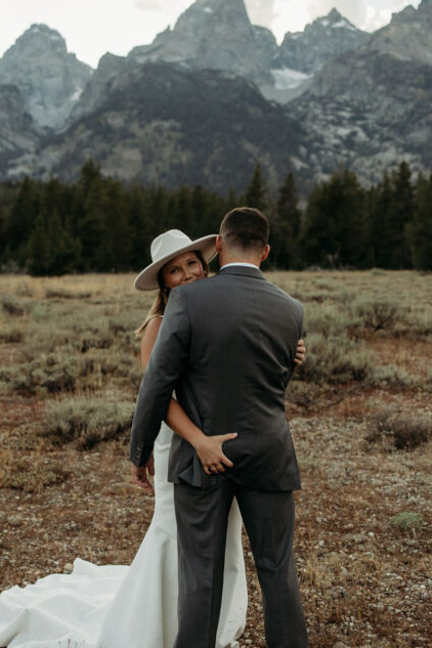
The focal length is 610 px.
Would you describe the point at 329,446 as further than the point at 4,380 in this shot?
No

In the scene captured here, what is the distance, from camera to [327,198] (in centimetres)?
5221

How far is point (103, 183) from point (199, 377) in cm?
5374

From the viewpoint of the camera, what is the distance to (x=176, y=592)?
11.8 feet

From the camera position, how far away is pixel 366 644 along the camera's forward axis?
417 centimetres

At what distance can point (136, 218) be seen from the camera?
2153 inches

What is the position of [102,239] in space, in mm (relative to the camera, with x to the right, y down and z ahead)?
(-9178, -6883, 48950)

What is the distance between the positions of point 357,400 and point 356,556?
4.94 m

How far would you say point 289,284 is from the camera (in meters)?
27.8

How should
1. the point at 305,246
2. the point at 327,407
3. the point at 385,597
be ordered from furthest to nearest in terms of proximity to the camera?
1. the point at 305,246
2. the point at 327,407
3. the point at 385,597

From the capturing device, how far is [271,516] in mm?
3250

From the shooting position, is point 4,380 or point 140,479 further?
point 4,380

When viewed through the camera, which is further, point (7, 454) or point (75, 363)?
point (75, 363)

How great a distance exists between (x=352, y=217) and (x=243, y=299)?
168 ft

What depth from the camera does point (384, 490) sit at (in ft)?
22.0

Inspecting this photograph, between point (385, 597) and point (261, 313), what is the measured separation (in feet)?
9.53

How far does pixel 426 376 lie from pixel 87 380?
610 centimetres

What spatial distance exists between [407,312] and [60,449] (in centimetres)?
1293

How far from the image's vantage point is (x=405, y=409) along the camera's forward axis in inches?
376

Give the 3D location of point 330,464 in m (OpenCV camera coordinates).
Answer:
(1.37, 1.70, 7.46)

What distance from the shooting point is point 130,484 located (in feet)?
22.7

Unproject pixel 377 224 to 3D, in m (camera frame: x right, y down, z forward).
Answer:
(13.73, -8.50, 52.96)

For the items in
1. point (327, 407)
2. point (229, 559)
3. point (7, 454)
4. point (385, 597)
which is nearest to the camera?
point (229, 559)
